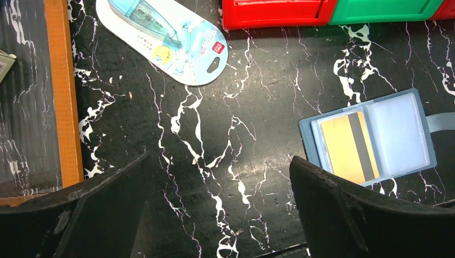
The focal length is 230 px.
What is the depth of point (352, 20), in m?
0.260
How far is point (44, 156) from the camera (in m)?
0.268
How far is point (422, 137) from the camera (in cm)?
28.7
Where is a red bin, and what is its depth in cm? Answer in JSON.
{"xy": [247, 13], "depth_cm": 24.3}
